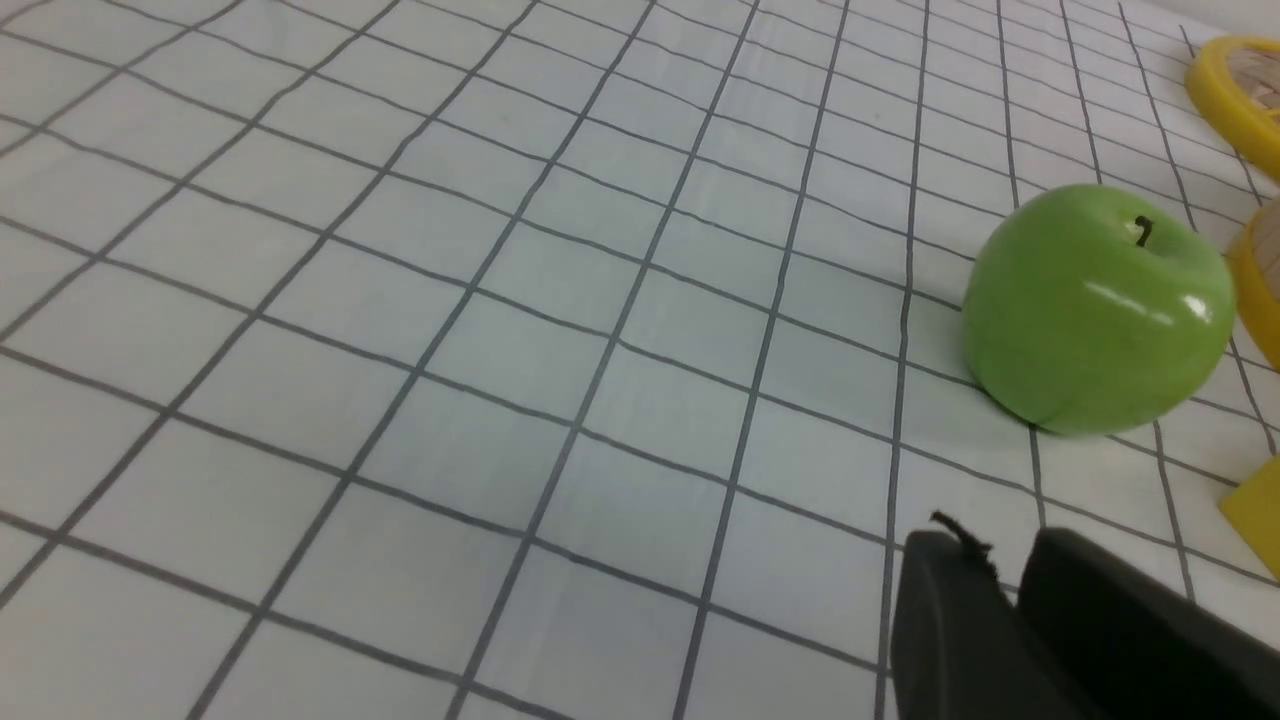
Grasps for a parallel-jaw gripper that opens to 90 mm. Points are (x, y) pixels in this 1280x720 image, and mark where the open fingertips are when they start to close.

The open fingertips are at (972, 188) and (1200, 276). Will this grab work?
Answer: No

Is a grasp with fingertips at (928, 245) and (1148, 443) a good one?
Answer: No

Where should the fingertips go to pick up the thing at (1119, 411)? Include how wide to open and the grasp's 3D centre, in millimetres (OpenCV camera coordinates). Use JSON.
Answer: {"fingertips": [[987, 225], [1202, 410]], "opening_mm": 90, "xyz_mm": [145, -20, 297]}

